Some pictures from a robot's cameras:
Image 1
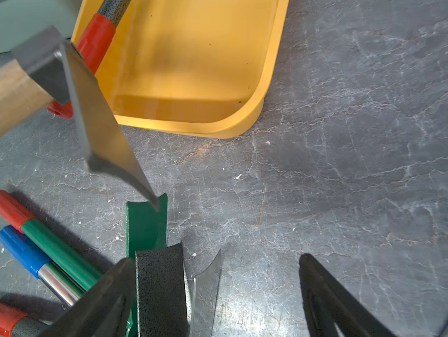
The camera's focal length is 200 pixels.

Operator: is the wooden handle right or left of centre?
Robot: left
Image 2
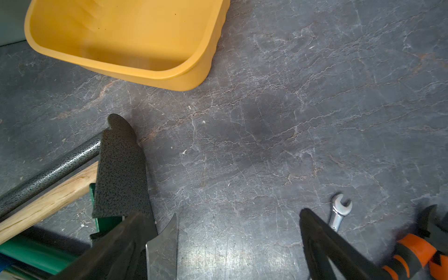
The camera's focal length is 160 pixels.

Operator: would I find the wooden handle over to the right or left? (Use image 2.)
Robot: left
